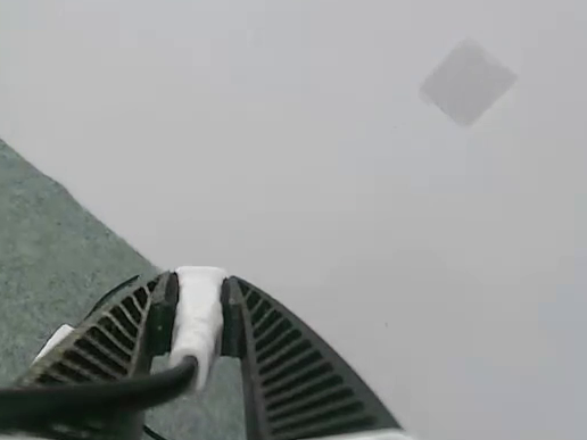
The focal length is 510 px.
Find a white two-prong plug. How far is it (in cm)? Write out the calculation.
Position in the image: (198, 318)
Endpoints: (174, 327), (221, 331)
Apparent size = √((221 − 174)² + (331 − 327)²) = 47 px
Physical size ≈ 1.1 cm
Distance from the camera = focal length × physical size ÷ apparent size = 510 × 1.1 ÷ 47 = 11.9 cm
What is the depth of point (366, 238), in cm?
51.8
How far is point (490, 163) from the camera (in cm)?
46.4
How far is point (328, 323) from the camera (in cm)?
55.4
